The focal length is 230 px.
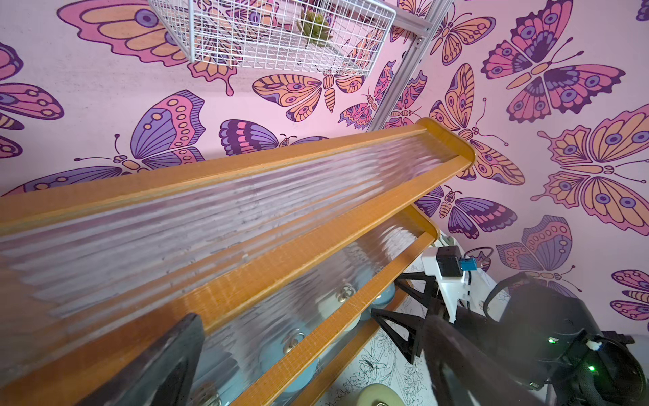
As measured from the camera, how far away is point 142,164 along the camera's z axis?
0.419m

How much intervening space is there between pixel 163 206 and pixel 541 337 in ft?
1.189

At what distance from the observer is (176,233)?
130 millimetres

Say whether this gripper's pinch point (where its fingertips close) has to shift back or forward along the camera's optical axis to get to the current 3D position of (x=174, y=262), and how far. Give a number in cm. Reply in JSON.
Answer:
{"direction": "forward", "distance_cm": 2.4}

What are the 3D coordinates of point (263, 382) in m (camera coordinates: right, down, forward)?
(-0.045, 0.154, 0.204)

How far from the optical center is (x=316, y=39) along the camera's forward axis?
1.267ft

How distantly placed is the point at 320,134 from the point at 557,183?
600mm

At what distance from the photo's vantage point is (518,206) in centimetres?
60.3

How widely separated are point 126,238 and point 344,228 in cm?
12.9

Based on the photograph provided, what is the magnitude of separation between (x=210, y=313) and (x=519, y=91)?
755 mm

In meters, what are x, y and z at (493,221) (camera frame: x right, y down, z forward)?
(0.520, 0.060, 0.654)

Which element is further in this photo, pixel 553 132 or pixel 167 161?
pixel 553 132

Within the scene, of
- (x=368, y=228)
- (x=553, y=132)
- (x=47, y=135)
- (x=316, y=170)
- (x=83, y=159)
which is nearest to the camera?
(x=368, y=228)

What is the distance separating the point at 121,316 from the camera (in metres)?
0.098

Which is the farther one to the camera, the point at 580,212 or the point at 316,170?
the point at 580,212

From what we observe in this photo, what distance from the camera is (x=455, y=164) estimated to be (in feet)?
1.052

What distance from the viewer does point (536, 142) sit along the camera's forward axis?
0.544m

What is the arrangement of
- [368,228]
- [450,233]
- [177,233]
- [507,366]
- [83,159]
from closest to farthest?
[177,233]
[368,228]
[507,366]
[83,159]
[450,233]

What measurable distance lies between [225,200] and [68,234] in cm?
7.7

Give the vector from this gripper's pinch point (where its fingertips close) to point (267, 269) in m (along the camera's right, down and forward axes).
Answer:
(-0.026, -0.014, 0.031)

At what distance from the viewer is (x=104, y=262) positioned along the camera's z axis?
10.9 centimetres

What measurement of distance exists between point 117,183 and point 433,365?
0.180m

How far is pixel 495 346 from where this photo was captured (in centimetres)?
28.7

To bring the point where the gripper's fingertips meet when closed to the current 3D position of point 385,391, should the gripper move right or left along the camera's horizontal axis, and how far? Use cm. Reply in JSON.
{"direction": "right", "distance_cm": 9.2}

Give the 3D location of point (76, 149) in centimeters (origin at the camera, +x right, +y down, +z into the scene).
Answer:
(-35.9, -7.0, 34.2)

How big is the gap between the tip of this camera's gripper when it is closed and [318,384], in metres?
0.317

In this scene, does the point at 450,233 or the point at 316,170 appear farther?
the point at 450,233
